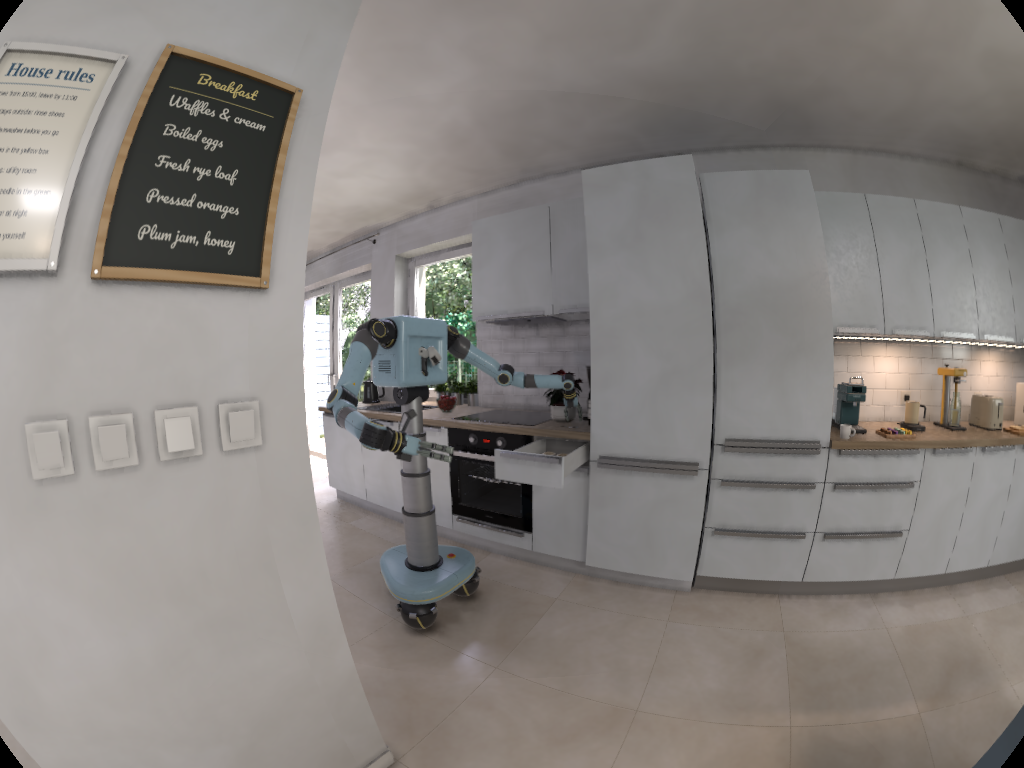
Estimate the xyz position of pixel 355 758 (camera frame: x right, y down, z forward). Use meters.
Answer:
(-0.447, 1.070, 0.615)

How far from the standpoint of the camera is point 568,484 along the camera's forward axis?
1.942m

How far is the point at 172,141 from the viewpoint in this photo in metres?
0.345

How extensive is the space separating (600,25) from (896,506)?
8.527 feet

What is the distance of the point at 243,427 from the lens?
52.9 cm

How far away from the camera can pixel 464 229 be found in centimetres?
297.6

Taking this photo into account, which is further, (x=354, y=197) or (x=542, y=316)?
(x=354, y=197)

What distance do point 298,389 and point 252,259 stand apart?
263 mm

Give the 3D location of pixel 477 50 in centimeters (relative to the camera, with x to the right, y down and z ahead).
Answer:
(-15.7, -151.5, 122.1)

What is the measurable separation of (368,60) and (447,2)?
1.652 ft

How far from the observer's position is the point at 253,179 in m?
0.504

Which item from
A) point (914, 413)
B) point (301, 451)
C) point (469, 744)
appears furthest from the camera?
point (914, 413)

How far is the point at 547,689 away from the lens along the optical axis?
3.633 ft

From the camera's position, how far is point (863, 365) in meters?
1.561

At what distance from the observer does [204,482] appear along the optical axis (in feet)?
1.532

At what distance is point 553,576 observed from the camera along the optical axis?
6.533ft

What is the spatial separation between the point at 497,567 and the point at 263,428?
74.60 inches

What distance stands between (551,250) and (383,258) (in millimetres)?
2055

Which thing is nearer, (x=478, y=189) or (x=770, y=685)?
(x=770, y=685)

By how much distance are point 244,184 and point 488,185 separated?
8.446 feet

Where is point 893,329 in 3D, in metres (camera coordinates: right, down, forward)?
(2.019, -0.288, 1.228)

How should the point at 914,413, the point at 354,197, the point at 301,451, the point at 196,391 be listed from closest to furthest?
the point at 196,391 → the point at 301,451 → the point at 914,413 → the point at 354,197

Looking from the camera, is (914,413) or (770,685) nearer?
(770,685)
